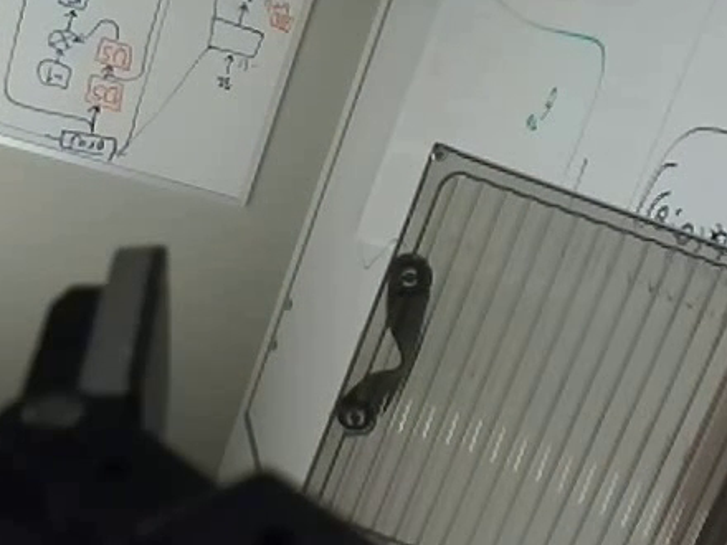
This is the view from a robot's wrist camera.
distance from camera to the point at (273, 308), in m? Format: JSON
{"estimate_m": 3.12}
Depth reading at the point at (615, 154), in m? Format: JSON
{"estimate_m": 1.53}
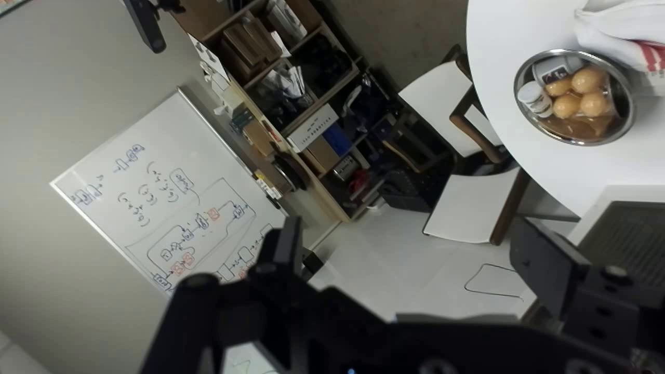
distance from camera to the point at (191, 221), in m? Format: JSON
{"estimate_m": 2.67}
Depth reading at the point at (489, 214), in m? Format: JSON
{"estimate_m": 1.47}
